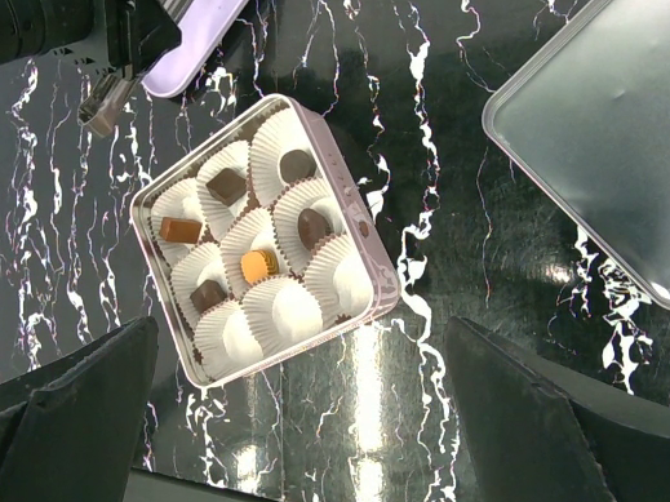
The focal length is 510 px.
Prompt: After the wrist spins the camera half a turn around its viewing axis, where would the lid at pixel (x=604, y=116) be relative to the chocolate at pixel (x=226, y=186): left or right?
(A) right
(B) left
Response: B

Prompt: If the chocolate at pixel (x=226, y=186) were pushed a little toward the right edge of the frame, would it get farther from the centre?
(A) no
(B) yes
Response: A

